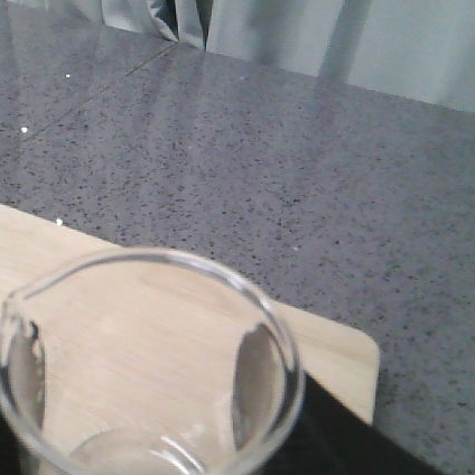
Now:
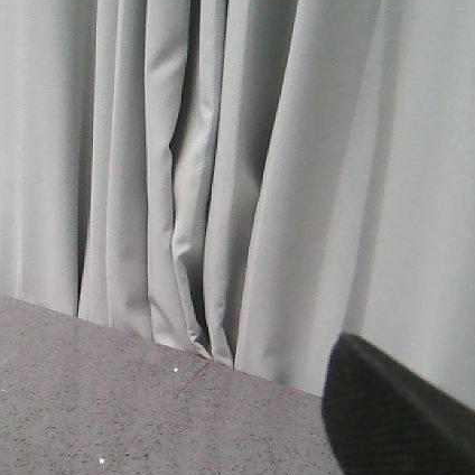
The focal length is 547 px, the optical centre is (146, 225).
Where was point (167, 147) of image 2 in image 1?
out of view
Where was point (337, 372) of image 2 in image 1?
on the gripper
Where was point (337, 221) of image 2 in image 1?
out of view
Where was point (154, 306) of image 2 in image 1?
out of view
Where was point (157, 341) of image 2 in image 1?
[108, 23]
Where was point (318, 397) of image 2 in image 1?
[309, 76]
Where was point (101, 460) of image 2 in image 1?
[24, 130]
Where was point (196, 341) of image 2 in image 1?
[158, 16]
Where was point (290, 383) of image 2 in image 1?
[275, 63]
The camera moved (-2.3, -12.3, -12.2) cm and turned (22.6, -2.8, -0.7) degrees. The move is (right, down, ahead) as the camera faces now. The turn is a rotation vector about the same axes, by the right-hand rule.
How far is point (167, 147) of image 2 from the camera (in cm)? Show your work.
Match in image 1: out of view, so can't triangulate
Estimated depth ≈ 62.5 cm
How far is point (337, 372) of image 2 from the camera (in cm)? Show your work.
Match in image 1: it moves with the camera, so can't triangulate
Estimated depth ≈ 11.1 cm
